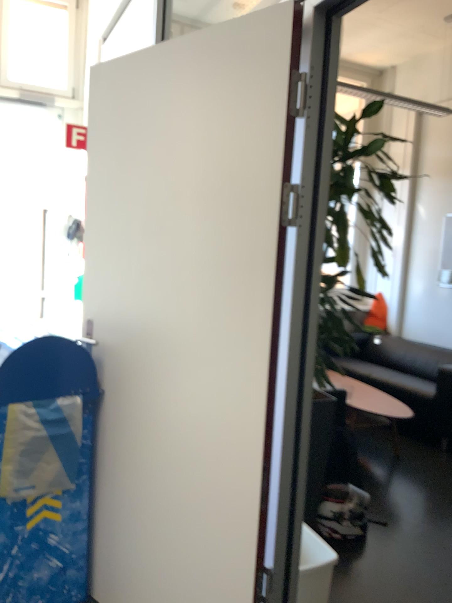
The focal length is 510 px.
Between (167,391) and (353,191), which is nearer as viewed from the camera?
(167,391)

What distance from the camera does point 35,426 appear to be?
179cm

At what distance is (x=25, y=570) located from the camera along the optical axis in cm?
184

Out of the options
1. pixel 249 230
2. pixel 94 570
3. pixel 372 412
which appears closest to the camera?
pixel 249 230

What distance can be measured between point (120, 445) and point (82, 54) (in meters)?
3.77

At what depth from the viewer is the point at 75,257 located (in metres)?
4.58

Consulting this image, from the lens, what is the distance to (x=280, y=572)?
5.14ft

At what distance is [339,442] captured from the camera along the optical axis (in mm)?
2752

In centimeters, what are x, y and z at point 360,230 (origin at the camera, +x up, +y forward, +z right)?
(31, 232, 61)

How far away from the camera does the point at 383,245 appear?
7.89ft

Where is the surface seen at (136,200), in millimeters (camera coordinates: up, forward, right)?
(351, 1797, -319)

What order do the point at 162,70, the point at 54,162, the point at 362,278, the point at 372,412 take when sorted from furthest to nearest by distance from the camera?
the point at 54,162, the point at 372,412, the point at 362,278, the point at 162,70

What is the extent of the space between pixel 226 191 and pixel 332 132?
82 cm

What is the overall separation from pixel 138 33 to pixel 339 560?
3.14 m

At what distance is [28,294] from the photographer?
4.50m

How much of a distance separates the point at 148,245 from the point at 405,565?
6.34 feet

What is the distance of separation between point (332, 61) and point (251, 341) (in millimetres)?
826

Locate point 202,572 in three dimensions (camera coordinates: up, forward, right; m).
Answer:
(-0.87, 1.63, -0.08)

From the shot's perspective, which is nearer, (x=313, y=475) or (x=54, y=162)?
(x=313, y=475)

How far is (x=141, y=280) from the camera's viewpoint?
5.87 ft

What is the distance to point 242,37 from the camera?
1468mm

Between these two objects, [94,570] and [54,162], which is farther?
[54,162]

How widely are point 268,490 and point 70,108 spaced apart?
3.96 m
